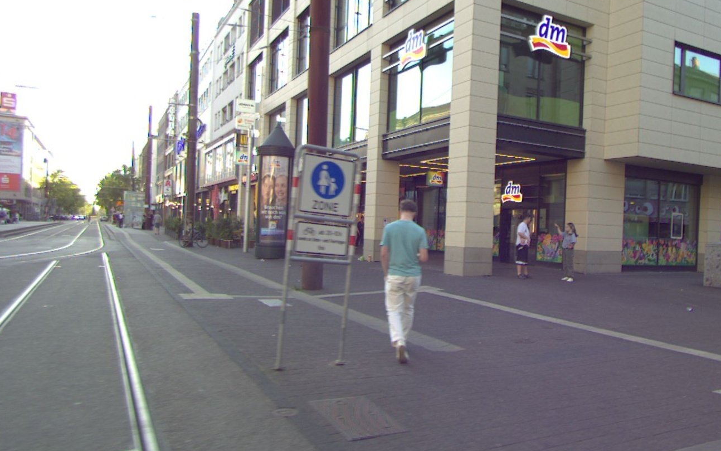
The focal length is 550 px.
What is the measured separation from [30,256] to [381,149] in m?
12.4

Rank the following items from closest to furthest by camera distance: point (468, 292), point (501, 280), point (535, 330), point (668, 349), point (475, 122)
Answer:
1. point (668, 349)
2. point (535, 330)
3. point (468, 292)
4. point (501, 280)
5. point (475, 122)

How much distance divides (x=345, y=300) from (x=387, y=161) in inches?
431

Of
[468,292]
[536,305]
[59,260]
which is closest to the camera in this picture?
[536,305]

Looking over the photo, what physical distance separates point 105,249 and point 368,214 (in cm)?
1083

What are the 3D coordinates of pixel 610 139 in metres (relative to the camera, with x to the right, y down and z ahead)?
(8.33, -2.74, 17.81)

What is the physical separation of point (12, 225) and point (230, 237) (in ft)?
66.7

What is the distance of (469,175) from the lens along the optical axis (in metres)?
15.8

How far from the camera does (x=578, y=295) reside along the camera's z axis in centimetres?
1217

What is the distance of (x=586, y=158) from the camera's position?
17878mm

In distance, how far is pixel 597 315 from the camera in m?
9.68

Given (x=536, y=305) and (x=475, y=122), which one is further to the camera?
(x=475, y=122)

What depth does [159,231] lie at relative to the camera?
42.1m

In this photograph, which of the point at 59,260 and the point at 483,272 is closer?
the point at 483,272

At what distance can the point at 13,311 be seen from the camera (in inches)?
342

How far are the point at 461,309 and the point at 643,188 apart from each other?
5154cm

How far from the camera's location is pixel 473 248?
52.2ft

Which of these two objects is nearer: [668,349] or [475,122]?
[668,349]

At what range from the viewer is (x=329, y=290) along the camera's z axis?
41.9 feet

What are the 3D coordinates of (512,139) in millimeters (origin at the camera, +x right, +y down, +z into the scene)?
(4741, -2564, 16747)

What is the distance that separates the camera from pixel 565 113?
64.5 feet

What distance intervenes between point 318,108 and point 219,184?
120 feet

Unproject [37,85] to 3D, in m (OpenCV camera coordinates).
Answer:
(-16.71, -7.01, 29.46)
